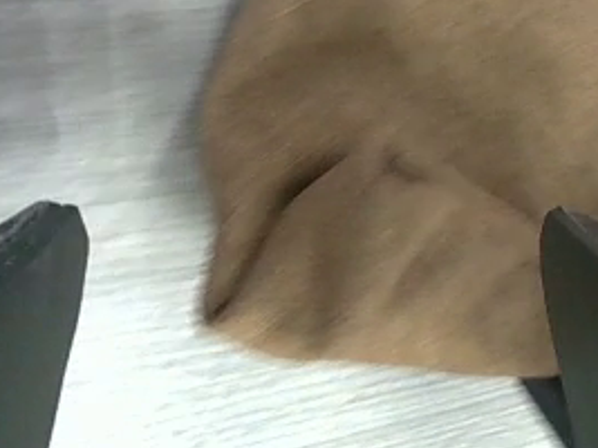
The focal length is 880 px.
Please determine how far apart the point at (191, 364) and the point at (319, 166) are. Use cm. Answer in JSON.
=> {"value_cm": 5.6}
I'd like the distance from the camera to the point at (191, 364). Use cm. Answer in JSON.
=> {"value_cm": 20.7}
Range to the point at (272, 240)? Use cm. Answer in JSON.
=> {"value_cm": 18.5}
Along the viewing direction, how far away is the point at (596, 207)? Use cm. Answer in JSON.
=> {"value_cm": 22.4}
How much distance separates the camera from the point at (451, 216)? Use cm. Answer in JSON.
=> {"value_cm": 19.5}
